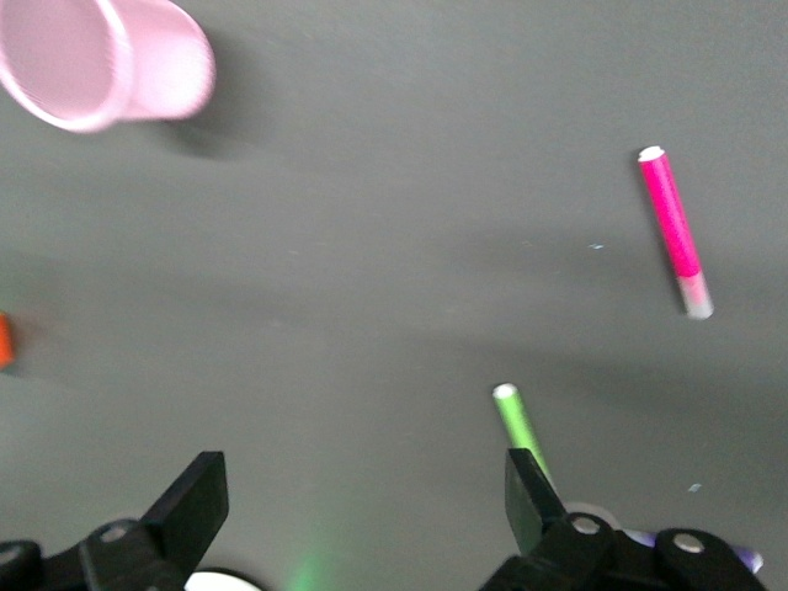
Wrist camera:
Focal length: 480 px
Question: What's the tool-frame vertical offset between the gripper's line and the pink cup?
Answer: up by 8.9 inches

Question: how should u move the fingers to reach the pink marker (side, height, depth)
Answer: right by 8.0 inches; up by 3.9 inches; forward by 7.0 inches

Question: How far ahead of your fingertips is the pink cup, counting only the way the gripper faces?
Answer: 8.0 inches

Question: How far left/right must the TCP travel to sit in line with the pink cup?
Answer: left by 8.2 inches

